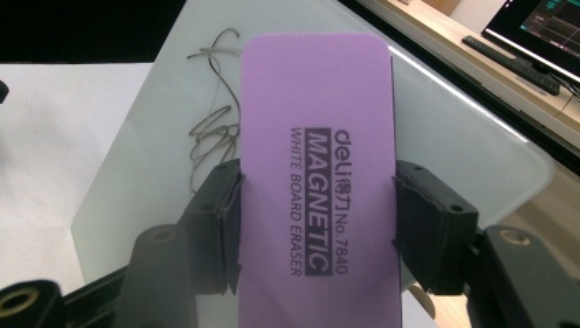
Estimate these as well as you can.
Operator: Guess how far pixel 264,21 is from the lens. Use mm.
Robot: ~159mm
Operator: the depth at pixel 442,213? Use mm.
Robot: ~67mm
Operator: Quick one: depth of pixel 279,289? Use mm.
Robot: ~86mm
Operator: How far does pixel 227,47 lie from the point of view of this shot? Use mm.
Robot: ~174mm
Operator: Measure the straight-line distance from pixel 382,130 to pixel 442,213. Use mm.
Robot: ~30mm
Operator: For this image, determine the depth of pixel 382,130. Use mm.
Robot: ~87mm
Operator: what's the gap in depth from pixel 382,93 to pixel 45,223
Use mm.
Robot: ~200mm
